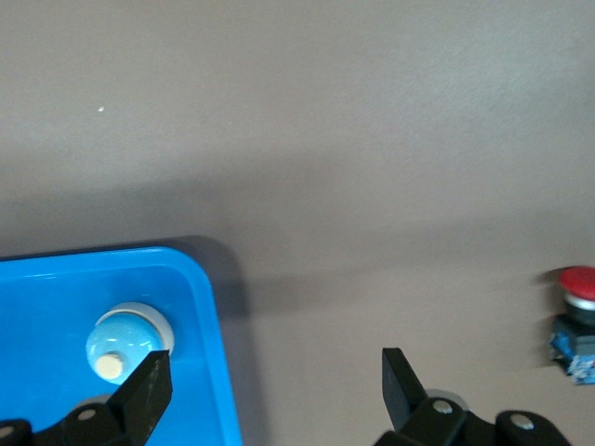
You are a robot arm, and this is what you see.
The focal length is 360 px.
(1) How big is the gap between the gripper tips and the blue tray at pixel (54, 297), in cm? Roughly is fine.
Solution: ~24 centimetres.
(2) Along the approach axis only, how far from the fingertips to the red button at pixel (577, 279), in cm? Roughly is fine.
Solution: ~8 centimetres.
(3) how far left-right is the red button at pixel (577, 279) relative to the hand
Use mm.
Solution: 203 millimetres right.
